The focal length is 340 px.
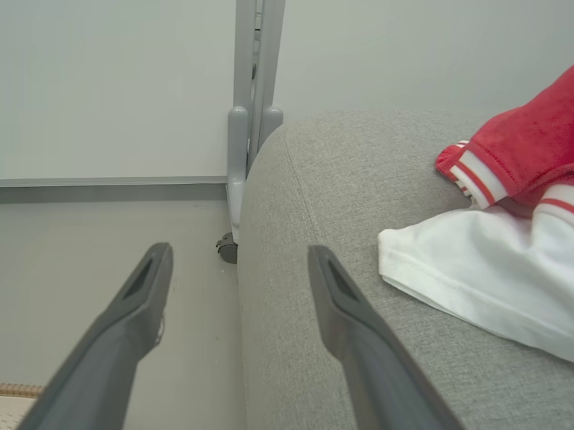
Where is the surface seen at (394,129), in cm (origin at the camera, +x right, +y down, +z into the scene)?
(10.4, -8.4, 36.6)

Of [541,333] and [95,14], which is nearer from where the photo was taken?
[541,333]

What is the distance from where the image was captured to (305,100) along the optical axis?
681 millimetres

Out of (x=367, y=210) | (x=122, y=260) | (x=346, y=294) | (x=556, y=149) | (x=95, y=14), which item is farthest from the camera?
(x=122, y=260)

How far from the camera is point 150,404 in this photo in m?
0.442

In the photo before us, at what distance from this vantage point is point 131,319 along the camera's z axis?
75 mm

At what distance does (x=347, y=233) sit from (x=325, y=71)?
0.480 meters

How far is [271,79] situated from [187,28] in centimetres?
17.1

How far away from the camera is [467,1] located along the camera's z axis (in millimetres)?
635

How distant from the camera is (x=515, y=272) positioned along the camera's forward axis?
0.187 metres

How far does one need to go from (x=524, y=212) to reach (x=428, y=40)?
550 millimetres

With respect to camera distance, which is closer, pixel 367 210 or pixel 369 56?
pixel 367 210

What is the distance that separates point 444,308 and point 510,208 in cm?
7.3

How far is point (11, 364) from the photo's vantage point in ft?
1.447

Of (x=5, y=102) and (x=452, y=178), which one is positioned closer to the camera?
(x=452, y=178)

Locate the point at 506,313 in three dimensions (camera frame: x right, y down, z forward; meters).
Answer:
(0.108, 0.049, 0.188)

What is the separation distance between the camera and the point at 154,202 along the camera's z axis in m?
0.763

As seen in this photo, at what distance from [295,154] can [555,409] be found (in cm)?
26.9

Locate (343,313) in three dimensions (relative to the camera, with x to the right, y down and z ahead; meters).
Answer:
(0.013, 0.024, 0.086)

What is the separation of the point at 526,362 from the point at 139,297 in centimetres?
19.1

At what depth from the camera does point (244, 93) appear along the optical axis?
0.648 meters

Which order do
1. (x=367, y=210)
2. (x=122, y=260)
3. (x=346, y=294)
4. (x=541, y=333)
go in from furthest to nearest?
1. (x=122, y=260)
2. (x=367, y=210)
3. (x=541, y=333)
4. (x=346, y=294)

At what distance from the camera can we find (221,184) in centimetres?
84.0
